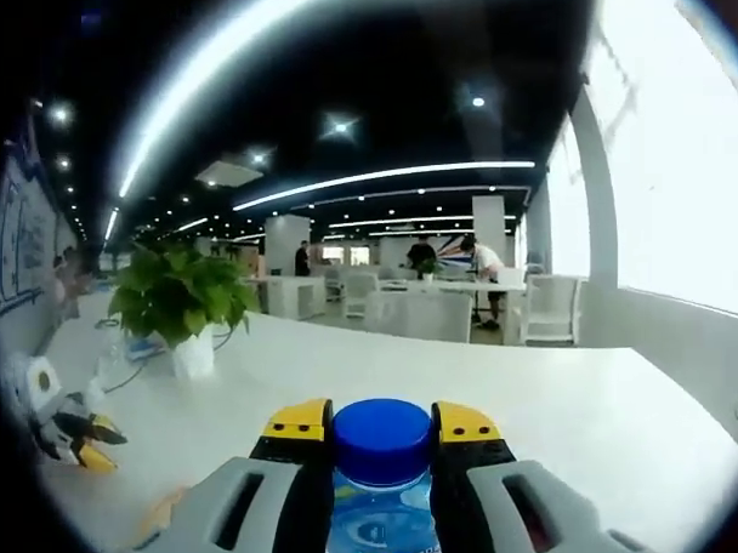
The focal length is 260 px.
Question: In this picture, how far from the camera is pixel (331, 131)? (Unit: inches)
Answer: 110.9 inches

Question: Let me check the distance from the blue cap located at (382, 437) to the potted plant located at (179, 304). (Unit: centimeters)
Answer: 51.2 centimeters

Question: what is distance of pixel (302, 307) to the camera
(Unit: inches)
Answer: 166.6 inches

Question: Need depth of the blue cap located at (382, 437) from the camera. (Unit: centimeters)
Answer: 7.4 centimeters

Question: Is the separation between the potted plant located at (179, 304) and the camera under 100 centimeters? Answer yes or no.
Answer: Yes

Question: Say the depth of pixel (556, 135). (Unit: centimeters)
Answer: 230.4 centimeters

